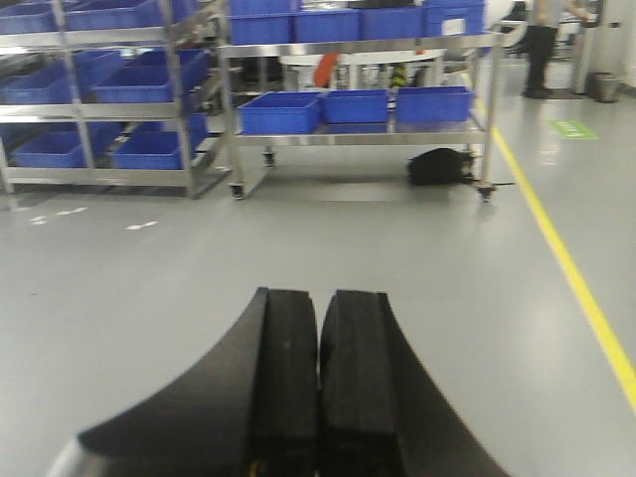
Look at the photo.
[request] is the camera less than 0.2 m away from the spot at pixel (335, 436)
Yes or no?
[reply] Yes
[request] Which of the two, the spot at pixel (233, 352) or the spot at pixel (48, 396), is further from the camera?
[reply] spot at pixel (48, 396)
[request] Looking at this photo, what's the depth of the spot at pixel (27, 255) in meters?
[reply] 2.46
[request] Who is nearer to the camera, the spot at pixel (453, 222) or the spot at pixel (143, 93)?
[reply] spot at pixel (453, 222)
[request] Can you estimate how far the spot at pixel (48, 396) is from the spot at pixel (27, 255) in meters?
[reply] 1.31
